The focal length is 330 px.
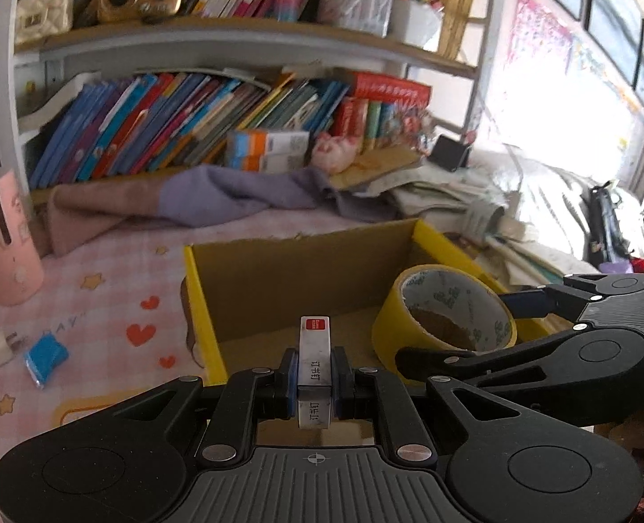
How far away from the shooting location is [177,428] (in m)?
0.07

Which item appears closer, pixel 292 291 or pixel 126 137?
pixel 292 291

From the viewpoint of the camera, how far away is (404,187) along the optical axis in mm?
569

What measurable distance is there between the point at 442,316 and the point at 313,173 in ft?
1.43

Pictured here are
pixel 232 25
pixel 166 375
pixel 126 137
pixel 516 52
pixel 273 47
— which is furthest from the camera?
pixel 516 52

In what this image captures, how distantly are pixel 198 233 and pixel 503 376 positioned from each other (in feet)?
1.53

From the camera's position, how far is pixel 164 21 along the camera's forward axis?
14.47 inches

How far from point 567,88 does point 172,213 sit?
177.5 centimetres

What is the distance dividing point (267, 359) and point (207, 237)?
0.800 ft

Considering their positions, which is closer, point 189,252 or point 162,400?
point 162,400

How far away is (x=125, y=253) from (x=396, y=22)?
619 mm

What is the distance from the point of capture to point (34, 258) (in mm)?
316

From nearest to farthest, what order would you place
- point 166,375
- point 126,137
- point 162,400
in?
point 162,400, point 166,375, point 126,137

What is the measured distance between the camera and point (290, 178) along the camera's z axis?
60.6 cm

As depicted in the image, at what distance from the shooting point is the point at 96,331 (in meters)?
0.30

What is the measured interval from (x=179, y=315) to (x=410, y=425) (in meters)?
0.33

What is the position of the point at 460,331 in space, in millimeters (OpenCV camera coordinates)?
(104, 51, 229)

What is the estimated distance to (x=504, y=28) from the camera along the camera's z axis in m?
0.88

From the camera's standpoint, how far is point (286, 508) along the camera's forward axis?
44mm

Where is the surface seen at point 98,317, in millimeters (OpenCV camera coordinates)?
(-256, 62, 315)

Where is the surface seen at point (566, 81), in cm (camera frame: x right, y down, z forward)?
(118.2, -88.7, 111.1)

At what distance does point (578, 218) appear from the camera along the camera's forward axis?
122.5 cm

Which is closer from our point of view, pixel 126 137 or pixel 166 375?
pixel 166 375
